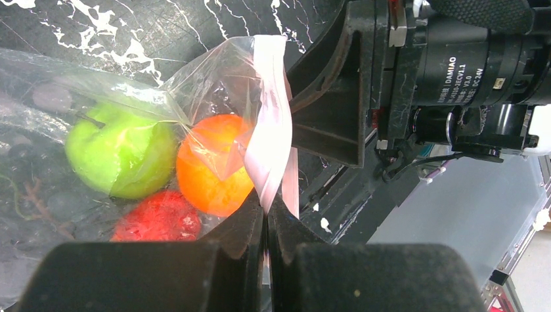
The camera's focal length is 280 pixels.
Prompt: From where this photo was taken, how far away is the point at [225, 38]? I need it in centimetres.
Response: 29.6

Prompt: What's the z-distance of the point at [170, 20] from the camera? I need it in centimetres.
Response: 26.9

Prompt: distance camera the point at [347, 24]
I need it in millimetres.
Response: 123

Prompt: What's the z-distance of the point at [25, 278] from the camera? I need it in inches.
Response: 9.1

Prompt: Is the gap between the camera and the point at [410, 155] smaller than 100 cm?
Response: Yes.

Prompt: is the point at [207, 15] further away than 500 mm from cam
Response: No.

